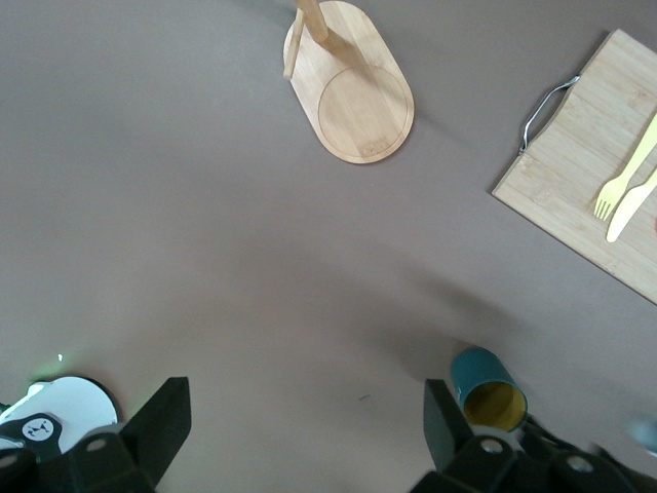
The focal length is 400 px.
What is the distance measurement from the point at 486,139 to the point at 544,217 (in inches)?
5.14

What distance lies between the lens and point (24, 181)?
622 mm

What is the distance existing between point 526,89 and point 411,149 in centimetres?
16.4

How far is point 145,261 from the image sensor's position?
624 mm

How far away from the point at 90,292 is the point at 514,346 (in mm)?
670

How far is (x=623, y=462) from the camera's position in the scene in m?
0.594

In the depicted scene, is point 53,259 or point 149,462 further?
point 53,259

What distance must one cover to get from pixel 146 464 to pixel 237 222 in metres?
0.497

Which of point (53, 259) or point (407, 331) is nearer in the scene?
point (407, 331)

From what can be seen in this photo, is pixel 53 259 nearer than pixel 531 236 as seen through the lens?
No

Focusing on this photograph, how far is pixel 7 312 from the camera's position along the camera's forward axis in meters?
0.671

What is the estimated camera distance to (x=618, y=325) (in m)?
0.558

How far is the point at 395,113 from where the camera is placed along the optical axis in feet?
1.743

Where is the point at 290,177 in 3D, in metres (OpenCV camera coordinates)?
(-0.060, -0.106, 0.573)

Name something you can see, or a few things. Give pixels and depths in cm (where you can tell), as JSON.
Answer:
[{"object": "cup", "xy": [488, 388]}, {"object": "board", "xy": [592, 194], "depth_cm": 51.6}]

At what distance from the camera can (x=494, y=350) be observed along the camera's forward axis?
586 millimetres

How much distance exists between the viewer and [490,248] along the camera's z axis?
1.833 feet

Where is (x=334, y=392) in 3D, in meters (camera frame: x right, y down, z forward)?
(0.004, 0.225, 0.629)
